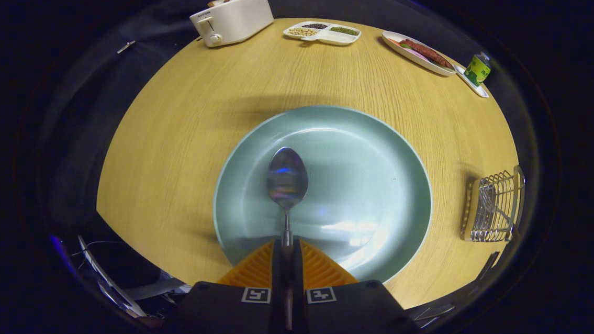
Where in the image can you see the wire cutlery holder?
[494, 207]

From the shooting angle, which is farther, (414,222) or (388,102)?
(388,102)

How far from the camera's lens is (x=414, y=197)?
0.470ft

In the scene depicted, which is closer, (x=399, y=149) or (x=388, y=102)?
(x=399, y=149)

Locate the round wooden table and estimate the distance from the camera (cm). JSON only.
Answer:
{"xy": [185, 138], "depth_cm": 20.6}

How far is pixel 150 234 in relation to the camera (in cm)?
16.4

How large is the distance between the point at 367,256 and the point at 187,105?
0.35 metres

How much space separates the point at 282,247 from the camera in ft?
0.40

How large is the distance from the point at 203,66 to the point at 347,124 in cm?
34.2

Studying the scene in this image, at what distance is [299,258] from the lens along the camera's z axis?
0.344 ft

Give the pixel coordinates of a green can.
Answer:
(478, 69)

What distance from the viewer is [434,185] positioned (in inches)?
6.13

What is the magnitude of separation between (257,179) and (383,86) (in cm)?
23.4

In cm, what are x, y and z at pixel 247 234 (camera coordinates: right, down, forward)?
(-4.8, 7.6, 15.2)

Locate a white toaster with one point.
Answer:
(233, 18)

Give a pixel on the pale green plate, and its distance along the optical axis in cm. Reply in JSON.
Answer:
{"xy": [369, 154], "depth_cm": 16.9}

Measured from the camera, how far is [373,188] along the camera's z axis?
160 millimetres

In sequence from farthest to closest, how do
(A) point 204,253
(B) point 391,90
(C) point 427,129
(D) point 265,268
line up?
(B) point 391,90 > (C) point 427,129 > (A) point 204,253 > (D) point 265,268

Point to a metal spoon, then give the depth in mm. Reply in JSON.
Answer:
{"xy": [287, 179], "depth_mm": 159}

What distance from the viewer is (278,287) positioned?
69 mm

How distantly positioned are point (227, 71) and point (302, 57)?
0.14 metres

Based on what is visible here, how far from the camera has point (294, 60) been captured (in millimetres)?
240

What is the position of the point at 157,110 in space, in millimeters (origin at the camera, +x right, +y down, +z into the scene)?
(-279, -139, 242)
